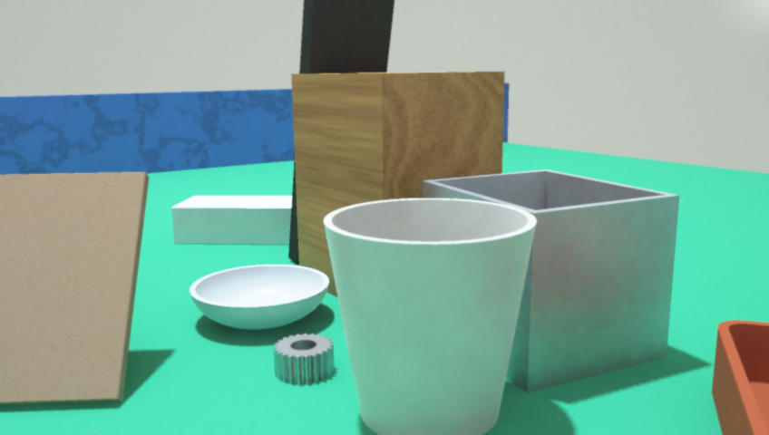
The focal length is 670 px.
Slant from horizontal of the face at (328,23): 78 degrees
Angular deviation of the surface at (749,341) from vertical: 0 degrees
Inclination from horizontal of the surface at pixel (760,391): 0 degrees
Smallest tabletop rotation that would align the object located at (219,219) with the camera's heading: 85 degrees
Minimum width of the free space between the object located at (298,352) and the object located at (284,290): 3 centimeters
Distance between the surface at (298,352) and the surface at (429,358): 9 centimeters
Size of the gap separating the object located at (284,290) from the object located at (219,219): 13 centimeters
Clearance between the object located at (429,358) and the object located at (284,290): 7 centimeters
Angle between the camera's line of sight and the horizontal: 12 degrees
